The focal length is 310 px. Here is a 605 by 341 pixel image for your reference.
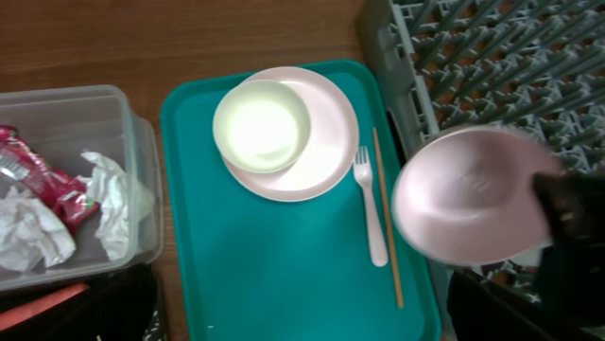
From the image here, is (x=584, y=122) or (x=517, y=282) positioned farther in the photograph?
(x=584, y=122)

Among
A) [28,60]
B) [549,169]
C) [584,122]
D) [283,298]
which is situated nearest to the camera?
[549,169]

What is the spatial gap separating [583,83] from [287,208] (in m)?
0.475

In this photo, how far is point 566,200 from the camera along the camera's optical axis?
7.05 inches

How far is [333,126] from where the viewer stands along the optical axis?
429 millimetres

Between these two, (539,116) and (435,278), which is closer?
(435,278)

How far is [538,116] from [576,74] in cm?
9.6

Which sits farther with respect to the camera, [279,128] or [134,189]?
[279,128]

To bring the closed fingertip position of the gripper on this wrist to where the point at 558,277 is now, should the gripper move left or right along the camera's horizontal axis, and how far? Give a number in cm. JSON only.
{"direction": "right", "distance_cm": 14.2}

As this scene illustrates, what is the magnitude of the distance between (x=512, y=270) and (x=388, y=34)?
350 millimetres

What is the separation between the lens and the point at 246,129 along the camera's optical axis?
414mm

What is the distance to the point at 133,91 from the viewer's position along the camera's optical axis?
421 mm

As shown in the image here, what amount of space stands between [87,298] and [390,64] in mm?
407

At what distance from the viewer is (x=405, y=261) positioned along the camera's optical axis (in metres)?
0.406

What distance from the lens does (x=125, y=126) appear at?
0.308 m

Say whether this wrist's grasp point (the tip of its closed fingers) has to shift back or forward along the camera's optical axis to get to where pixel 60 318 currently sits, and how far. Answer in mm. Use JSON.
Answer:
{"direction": "back", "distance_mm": 35}

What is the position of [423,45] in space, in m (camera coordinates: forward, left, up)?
(0.442, -0.173, 0.181)

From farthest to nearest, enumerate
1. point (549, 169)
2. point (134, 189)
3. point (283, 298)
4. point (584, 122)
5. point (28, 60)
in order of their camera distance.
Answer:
point (584, 122) > point (28, 60) > point (283, 298) > point (134, 189) > point (549, 169)

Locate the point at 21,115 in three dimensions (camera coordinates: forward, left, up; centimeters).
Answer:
(32.6, 30.3, 6.0)

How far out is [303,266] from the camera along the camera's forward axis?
39.4cm

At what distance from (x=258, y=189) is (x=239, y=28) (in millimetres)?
246

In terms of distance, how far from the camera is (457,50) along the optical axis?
17.03 inches

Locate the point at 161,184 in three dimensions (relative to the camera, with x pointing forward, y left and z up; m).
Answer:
(0.393, 0.183, -0.016)

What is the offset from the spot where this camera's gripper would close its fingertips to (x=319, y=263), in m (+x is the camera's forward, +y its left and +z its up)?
(0.301, -0.021, -0.085)

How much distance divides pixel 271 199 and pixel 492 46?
0.382 meters

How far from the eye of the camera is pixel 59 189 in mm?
347

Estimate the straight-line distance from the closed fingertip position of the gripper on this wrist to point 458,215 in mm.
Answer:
230
